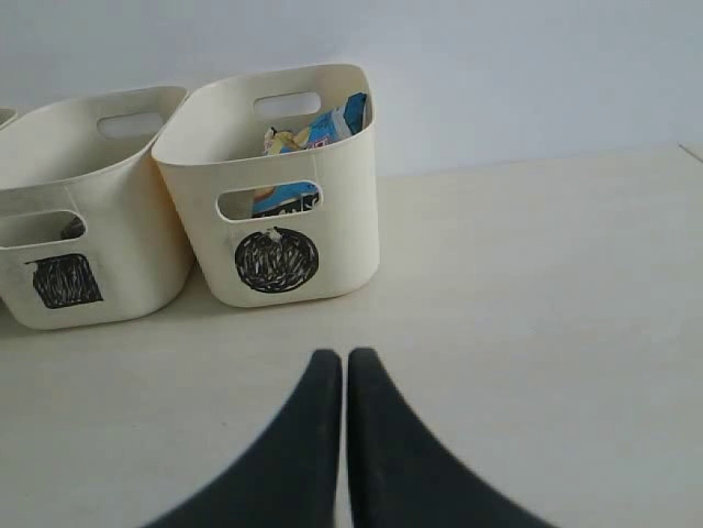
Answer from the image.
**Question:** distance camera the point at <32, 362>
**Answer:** 45.7 centimetres.

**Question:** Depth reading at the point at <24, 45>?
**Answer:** 59.2 centimetres.

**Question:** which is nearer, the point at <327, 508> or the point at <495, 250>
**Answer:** The point at <327, 508>.

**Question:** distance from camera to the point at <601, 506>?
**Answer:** 28.7 centimetres.

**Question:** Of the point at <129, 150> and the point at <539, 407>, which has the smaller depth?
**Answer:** The point at <539, 407>.

